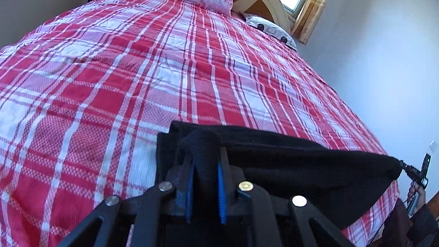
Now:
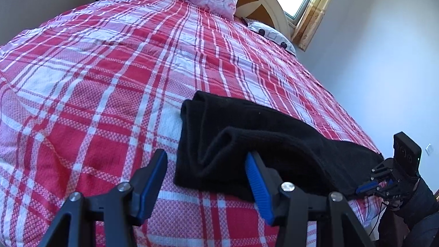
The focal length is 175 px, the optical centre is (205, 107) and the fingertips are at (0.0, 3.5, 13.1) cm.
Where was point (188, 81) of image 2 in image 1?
[171, 101]
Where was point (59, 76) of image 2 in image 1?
[22, 113]
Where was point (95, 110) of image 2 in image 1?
[57, 157]
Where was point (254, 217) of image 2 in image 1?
out of view
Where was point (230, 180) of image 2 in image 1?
[214, 233]
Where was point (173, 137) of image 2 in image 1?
[146, 185]
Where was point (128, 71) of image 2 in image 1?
[97, 97]
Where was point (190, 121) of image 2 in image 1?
[161, 162]
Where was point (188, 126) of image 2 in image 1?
[159, 169]
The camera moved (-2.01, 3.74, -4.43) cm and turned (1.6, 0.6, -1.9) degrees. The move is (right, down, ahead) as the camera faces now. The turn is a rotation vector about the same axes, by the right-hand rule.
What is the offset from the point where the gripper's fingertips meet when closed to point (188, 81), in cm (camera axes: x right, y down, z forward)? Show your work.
In image 1: (171, 101)
Lens distortion: small
Corrected for the turn = (171, 101) rotated by (-1.6, -0.6, 1.9) degrees = (169, 105)
Shift in y = 105 - 81 = 24 px
Pixels from centre = 105 - 107 = -2 px
Depth = (focal length * move down - pixels from centre * move ahead) / shift = (175 * 3.74 - (-2) * (-4.43)) / 24 = (654.5 - 8.86) / 24 = 645.64 / 24 = 26.9 cm
Right of the camera = (x - centre x) * depth / focal length = (188 - 205) * 26.9 / 175 = -2.6 cm
Down from the camera = (y - centre y) * depth / focal length = (81 - 107) * 26.9 / 175 = -4.0 cm
Offset = (right, down, depth) - fingertips = (-2.6, -4.0, 26.9) - (0.0, 3.5, 13.1) = (-2.6, -7.5, 13.8) cm
Between the fingers? no
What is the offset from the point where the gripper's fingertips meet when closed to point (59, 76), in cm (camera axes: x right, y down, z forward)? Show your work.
In image 1: (22, 113)
Lens distortion: too large to triangulate
Depth by eye ~ 14.4 cm
Right of the camera ~ -16.4 cm
Down from the camera ~ -3.5 cm
Offset = (right, down, depth) - fingertips = (-16.4, -3.5, 14.4) - (0.0, 3.5, 13.1) = (-16.4, -7.0, 1.3) cm
Between the fingers? no
